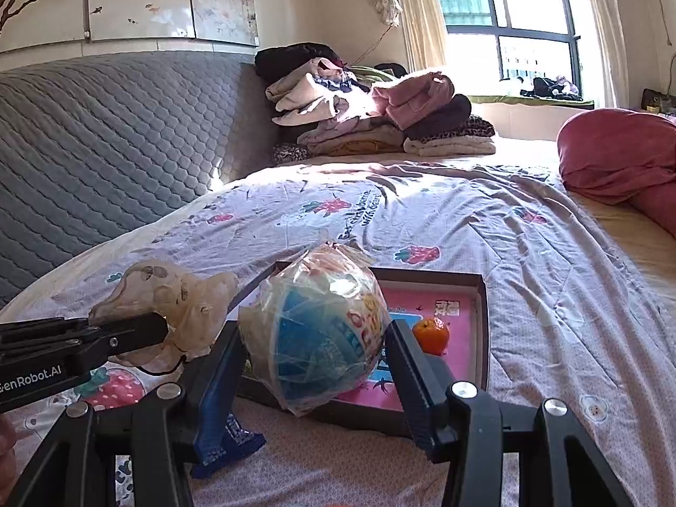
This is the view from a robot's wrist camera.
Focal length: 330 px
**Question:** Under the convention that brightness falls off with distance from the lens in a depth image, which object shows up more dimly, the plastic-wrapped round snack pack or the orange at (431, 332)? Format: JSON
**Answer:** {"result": "the orange"}

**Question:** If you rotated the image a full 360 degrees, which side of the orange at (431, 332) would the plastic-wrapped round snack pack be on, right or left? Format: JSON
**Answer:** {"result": "left"}

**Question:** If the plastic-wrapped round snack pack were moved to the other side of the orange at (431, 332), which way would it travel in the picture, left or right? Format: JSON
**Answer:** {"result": "right"}

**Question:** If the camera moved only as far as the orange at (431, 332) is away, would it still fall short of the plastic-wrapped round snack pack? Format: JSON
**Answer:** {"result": "no"}

